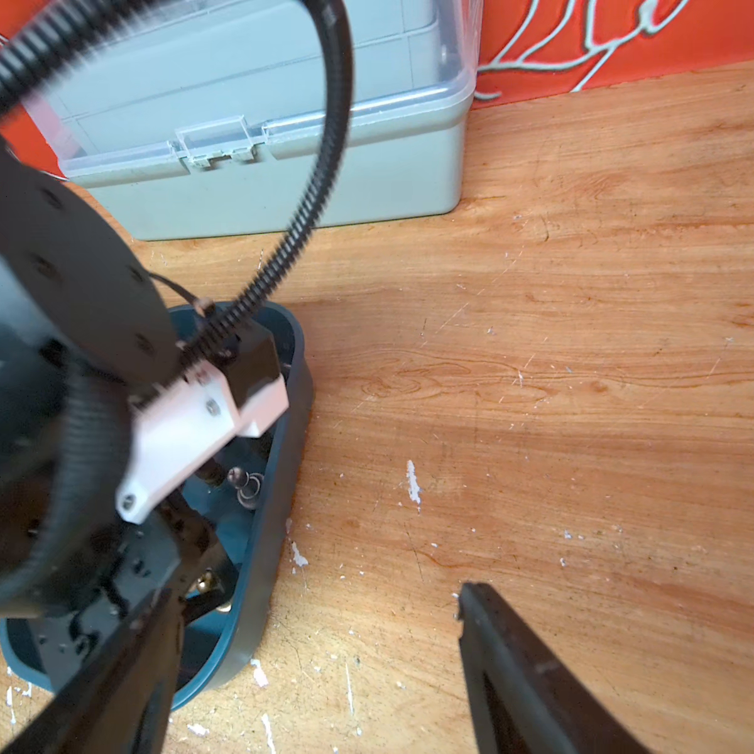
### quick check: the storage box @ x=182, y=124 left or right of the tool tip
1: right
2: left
2

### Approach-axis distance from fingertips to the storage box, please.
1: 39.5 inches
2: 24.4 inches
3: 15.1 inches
3

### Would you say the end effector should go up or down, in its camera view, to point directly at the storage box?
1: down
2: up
2

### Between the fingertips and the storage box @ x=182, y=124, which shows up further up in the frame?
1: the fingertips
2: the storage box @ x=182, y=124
2

